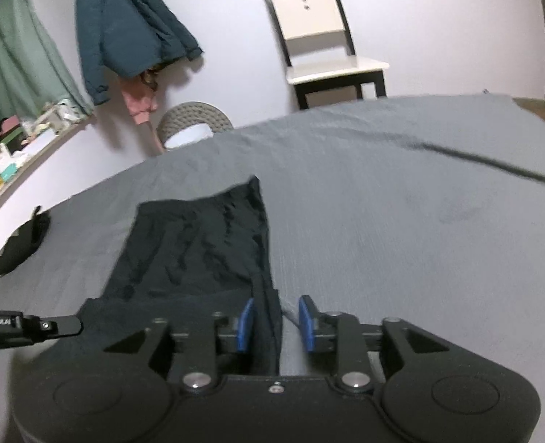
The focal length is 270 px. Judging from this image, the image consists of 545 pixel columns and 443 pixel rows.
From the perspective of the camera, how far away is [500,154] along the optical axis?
230 mm

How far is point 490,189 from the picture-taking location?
200 mm

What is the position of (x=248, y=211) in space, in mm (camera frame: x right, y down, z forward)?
(-23, -10, 261)

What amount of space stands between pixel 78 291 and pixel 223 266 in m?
0.22

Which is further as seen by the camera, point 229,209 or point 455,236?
point 229,209

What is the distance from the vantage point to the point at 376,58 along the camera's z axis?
1.22 m

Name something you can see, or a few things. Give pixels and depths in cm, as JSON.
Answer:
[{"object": "dark teal jacket", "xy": [127, 37], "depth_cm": 85.3}, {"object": "white tub", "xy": [194, 128], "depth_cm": 133.5}]

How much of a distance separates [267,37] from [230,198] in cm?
131.0

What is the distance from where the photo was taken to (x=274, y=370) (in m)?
0.13

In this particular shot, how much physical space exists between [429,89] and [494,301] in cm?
166.0

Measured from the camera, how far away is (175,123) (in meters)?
1.50

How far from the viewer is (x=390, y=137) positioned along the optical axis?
0.31 meters

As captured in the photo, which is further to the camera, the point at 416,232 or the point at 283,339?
the point at 416,232

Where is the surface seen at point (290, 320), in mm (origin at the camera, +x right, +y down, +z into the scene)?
(11, 62, 161)

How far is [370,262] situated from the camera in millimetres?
186

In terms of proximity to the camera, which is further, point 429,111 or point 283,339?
point 429,111

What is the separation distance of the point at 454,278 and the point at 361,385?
0.489 ft

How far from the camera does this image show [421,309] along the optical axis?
14.7 cm
